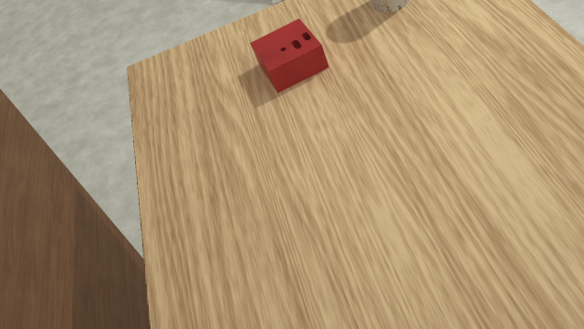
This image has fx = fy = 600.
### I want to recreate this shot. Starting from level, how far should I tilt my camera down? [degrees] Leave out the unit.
44

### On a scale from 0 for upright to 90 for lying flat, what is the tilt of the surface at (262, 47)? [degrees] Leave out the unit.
90

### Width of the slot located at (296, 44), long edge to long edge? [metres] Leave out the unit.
0.011

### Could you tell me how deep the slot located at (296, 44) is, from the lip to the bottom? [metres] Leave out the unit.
0.010

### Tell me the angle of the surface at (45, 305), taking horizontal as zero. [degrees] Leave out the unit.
90

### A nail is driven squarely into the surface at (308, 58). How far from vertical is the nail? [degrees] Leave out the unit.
89

